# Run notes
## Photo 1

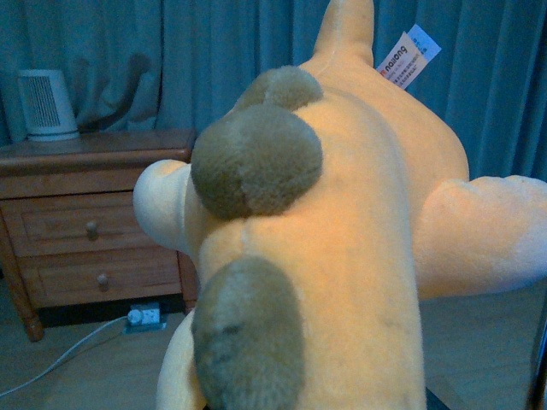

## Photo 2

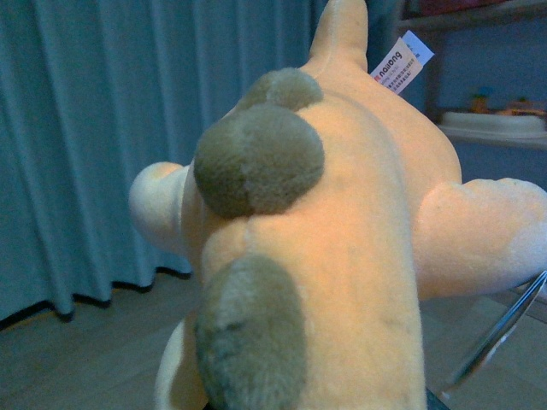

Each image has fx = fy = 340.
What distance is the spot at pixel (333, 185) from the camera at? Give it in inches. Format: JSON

{"value_in": 3.0}

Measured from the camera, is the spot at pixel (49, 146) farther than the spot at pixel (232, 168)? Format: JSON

{"value": true}

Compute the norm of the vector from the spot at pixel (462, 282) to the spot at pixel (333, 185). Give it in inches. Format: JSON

{"value_in": 2.9}

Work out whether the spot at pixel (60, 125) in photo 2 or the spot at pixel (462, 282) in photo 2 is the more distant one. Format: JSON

{"value": "spot at pixel (60, 125) in photo 2"}

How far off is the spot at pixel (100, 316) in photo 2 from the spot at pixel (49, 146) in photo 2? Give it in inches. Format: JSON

{"value_in": 18.7}

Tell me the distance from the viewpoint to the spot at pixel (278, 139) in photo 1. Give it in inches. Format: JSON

{"value_in": 2.7}

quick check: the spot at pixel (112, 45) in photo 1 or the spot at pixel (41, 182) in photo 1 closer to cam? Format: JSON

{"value": "spot at pixel (41, 182) in photo 1"}

